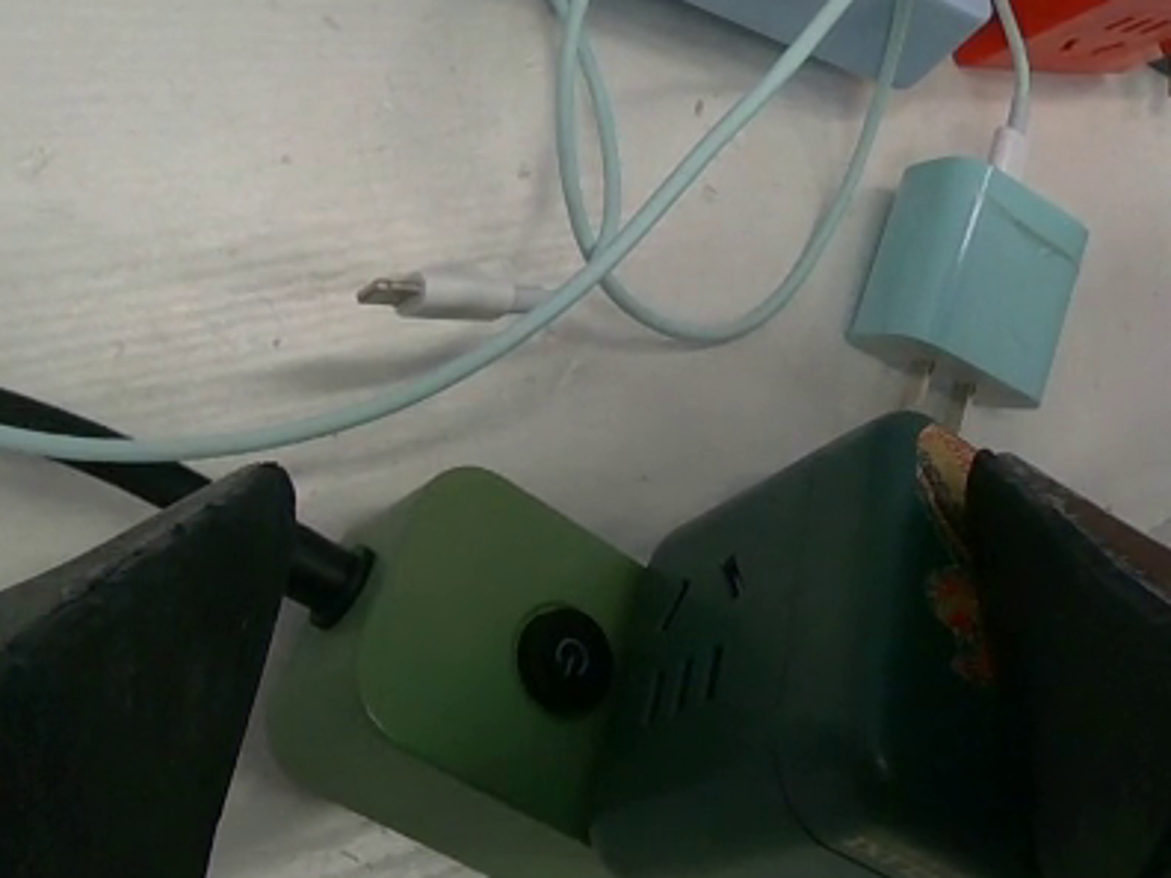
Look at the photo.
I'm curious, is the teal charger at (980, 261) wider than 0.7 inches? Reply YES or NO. YES
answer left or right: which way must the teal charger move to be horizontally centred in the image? left
